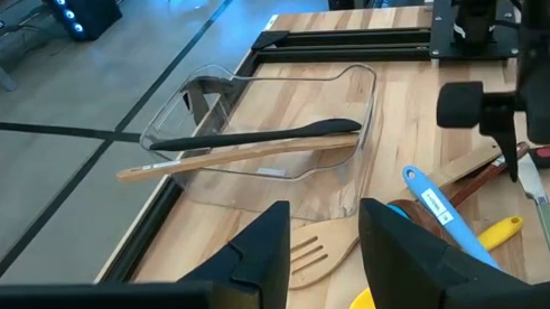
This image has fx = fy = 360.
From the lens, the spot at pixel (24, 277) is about 1.58 m away.
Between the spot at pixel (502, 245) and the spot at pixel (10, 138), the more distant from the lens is the spot at pixel (10, 138).
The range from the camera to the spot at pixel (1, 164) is 2.22 m.
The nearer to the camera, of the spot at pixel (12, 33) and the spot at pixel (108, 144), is the spot at pixel (108, 144).
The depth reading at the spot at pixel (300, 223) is 0.42 m.
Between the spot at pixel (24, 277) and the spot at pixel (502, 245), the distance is 1.83 m.
